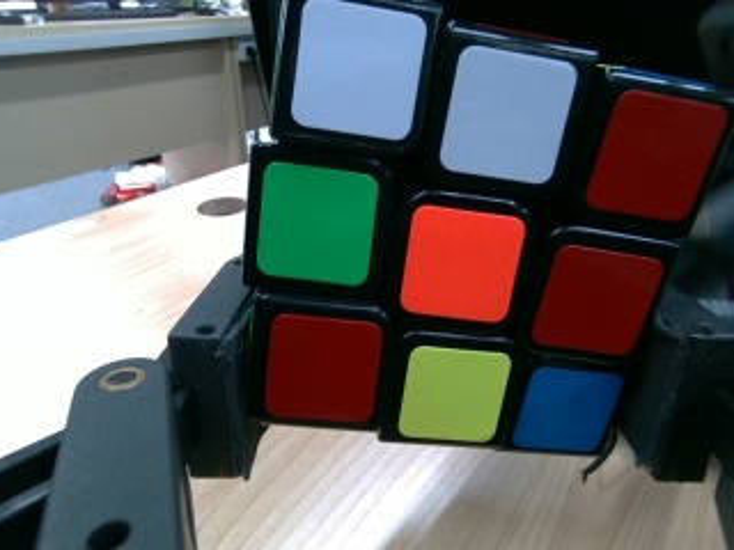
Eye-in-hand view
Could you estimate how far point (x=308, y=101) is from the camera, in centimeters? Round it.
7
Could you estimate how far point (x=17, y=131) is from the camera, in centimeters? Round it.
132
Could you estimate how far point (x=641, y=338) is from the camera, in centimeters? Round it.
8
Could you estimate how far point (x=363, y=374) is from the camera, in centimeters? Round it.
8
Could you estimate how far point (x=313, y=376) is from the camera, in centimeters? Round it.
8
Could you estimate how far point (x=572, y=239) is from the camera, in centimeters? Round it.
7
